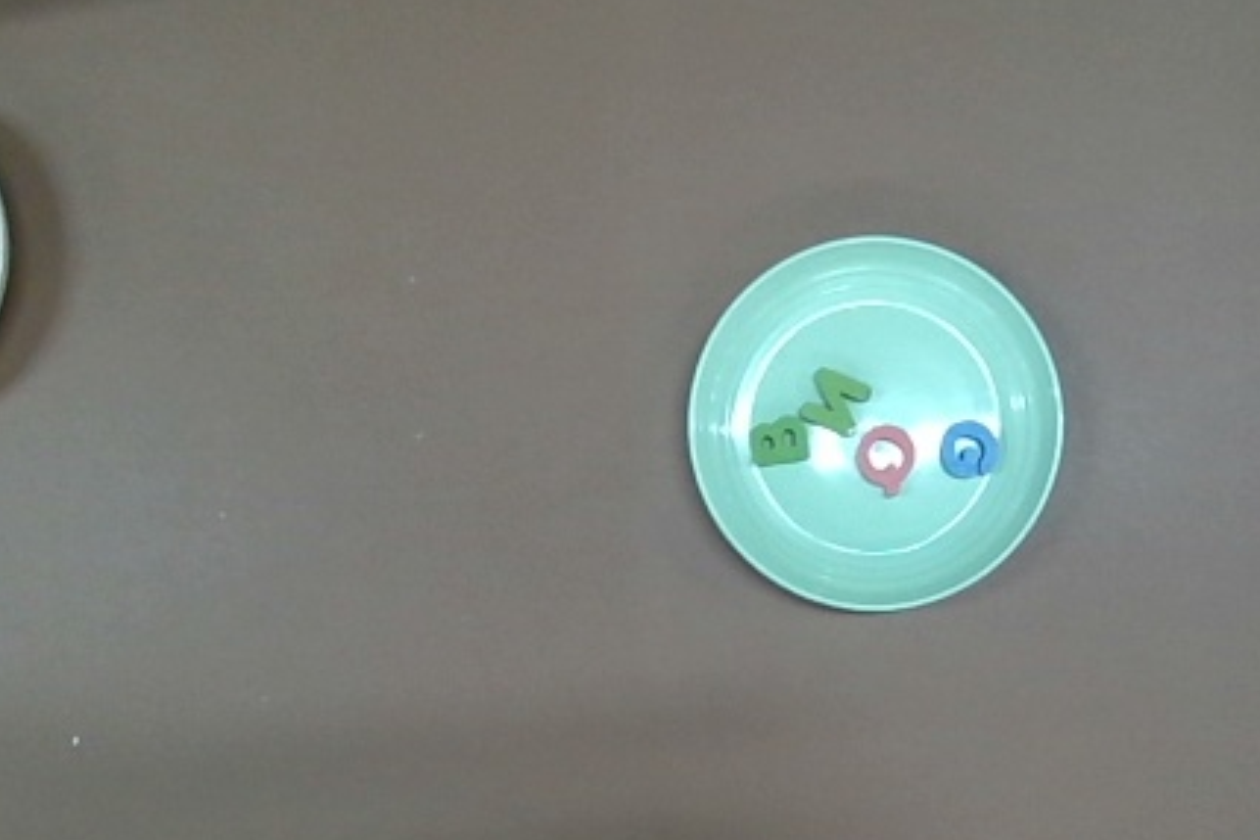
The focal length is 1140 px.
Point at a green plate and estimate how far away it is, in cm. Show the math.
Location: (891, 345)
Endpoints: (688, 424), (1061, 424)
Apparent span = 1061 - 688 = 373 px
Physical span: about 19.8 cm
Depth = focal length * physical span / apparent span = 1140 * 19.8 / 373 = 60.5 cm
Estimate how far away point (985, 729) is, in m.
0.623
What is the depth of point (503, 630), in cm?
63.2
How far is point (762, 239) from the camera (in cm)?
62.6
